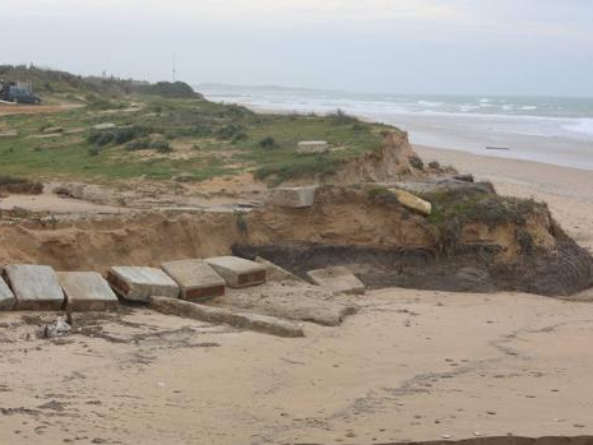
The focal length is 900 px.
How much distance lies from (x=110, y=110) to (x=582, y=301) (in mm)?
23597

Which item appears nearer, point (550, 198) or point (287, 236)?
point (287, 236)

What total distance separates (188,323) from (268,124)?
15.6m

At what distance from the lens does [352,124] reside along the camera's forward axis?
21572 mm

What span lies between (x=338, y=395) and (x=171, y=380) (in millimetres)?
1290

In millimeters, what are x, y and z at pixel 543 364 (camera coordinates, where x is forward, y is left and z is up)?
(8183, -2227, -1276)

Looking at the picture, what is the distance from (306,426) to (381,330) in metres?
3.32

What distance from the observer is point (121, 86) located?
72.7 metres

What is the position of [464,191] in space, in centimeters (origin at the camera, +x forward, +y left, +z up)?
(1312, -244, 44)

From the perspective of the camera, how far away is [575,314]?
10823 mm

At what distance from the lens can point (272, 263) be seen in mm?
11934

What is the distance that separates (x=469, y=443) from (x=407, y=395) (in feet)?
3.50

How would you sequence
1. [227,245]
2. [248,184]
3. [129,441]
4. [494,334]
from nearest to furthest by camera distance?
[129,441]
[494,334]
[227,245]
[248,184]

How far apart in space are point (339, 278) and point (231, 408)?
5.26 meters

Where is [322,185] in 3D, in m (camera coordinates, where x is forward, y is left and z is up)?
(13.51, -0.38, 0.56)

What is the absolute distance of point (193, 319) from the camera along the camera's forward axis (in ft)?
30.0

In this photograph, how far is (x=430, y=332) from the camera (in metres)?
9.40

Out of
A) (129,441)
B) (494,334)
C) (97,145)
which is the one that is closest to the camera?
(129,441)

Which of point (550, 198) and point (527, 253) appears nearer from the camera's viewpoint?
point (527, 253)

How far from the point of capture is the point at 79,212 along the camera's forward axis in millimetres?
11931

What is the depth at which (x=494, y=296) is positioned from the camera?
462 inches

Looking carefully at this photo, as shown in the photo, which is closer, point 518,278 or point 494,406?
point 494,406

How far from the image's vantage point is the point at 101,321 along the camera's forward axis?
337 inches
